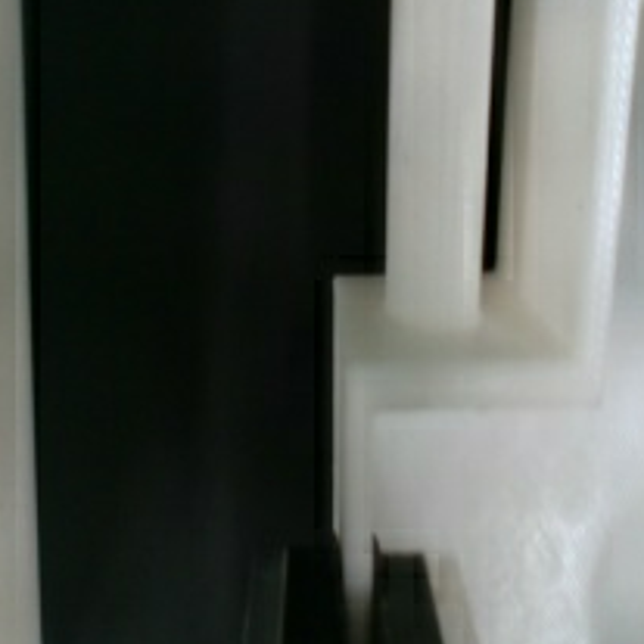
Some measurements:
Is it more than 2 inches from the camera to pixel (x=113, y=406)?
yep
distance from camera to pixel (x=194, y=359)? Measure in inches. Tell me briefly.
Its depth is about 3.8 inches.
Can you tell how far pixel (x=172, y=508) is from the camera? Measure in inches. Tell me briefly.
4.0 inches from the camera.
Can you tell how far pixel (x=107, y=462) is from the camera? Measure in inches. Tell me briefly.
Roughly 4.0 inches from the viewpoint.
